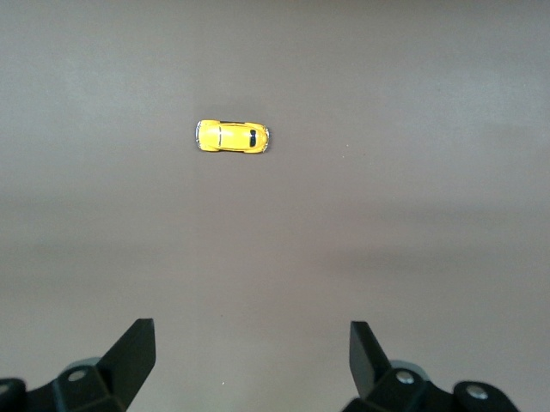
(1) Of the two, the car near 233,137 and the surface at 482,384, which one is farther back?
Solution: the car near 233,137
(2) How much distance separates the camera from the surface at 355,275? Measure in cm.
Solution: 57.5 centimetres
(3) Work out how far the surface at 521,81 is from the camera's viewpoint. Measure in cm.
Solution: 50.9 centimetres
(4) What distance is there between the surface at 482,384 and the car near 233,137? Measure in cm.
Solution: 44.8 centimetres
